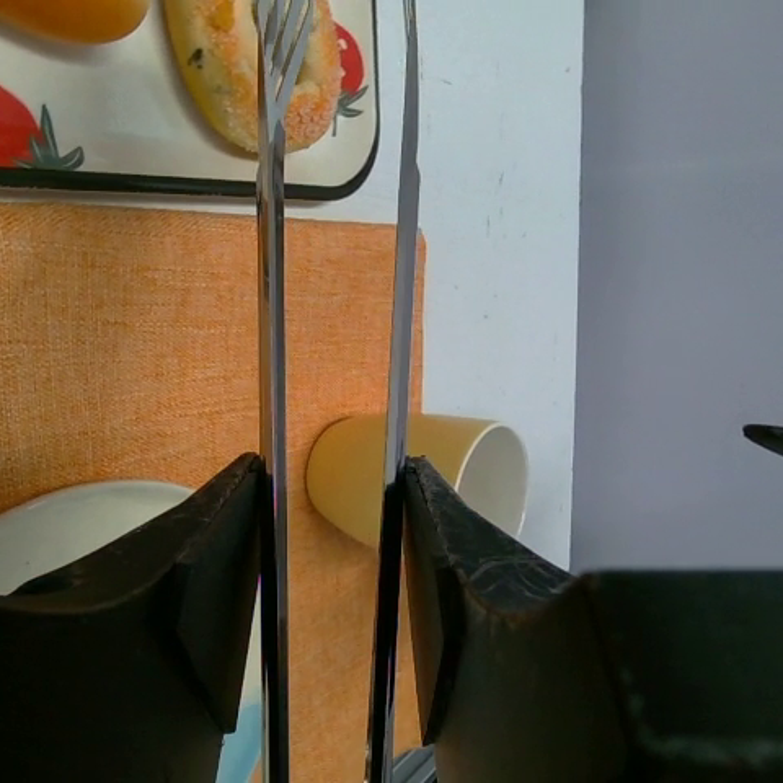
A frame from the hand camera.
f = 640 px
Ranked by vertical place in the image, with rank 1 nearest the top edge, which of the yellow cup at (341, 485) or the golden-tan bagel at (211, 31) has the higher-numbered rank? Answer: The yellow cup.
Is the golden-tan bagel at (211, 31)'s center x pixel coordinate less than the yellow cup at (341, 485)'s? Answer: Yes.
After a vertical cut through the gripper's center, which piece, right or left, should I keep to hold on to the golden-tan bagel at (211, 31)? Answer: Left.
